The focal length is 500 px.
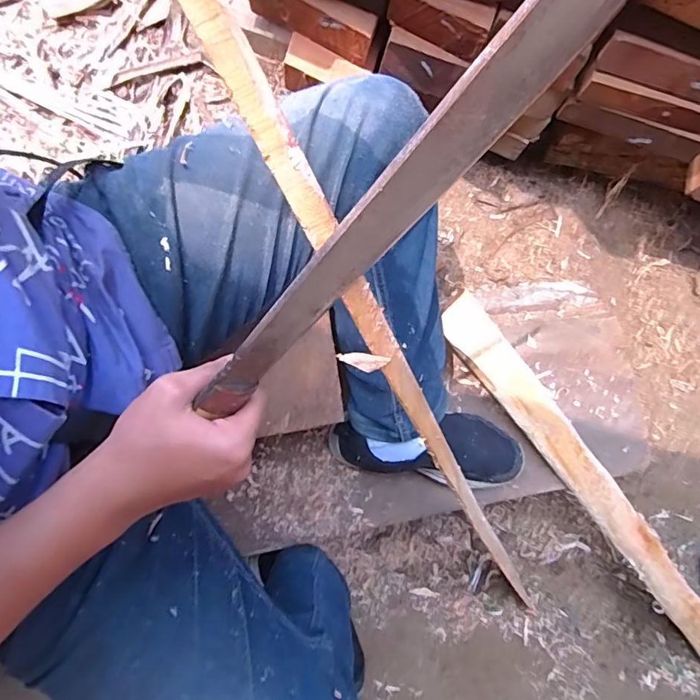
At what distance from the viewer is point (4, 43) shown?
33.93 inches

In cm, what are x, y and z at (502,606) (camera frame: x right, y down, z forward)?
(26.3, 44.1, 88.2)

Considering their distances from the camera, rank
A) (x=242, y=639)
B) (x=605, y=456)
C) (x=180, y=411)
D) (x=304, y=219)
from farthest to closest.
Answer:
(x=605, y=456)
(x=242, y=639)
(x=180, y=411)
(x=304, y=219)

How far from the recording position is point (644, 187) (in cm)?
88.1

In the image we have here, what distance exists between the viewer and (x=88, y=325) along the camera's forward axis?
1.250 feet

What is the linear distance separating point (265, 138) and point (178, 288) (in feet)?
0.84

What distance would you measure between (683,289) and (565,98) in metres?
0.47

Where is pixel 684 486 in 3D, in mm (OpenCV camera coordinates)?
(591, 239, 887)

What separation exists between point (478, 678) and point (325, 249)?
867mm

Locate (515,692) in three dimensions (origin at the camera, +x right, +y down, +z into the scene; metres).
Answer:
(0.270, 0.557, 0.841)

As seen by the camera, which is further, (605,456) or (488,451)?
(605,456)

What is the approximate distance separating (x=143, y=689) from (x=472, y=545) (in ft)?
2.14

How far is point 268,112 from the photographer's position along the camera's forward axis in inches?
8.17

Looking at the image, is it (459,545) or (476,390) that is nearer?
(476,390)

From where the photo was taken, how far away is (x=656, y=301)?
90.6cm

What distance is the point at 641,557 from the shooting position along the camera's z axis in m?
0.77

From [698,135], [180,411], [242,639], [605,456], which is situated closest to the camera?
[180,411]

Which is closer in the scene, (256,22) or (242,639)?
(242,639)

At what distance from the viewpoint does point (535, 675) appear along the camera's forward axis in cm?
85.8

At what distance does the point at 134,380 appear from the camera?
0.39 meters

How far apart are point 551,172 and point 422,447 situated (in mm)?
566

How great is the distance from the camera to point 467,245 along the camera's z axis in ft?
2.89

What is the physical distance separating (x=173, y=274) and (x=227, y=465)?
0.643ft
